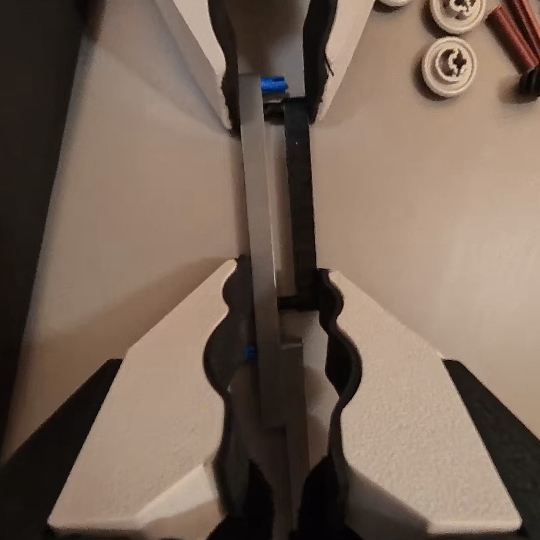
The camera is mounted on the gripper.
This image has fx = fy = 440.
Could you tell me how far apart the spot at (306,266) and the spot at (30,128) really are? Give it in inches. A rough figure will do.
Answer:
approx. 4 inches
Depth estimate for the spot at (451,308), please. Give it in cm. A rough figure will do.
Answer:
approx. 15 centimeters
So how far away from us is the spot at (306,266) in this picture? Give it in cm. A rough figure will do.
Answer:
approx. 15 centimeters
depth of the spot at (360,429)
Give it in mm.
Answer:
approx. 75 millimeters
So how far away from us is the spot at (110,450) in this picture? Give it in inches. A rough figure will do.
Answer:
approx. 3 inches
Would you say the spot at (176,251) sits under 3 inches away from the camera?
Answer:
no
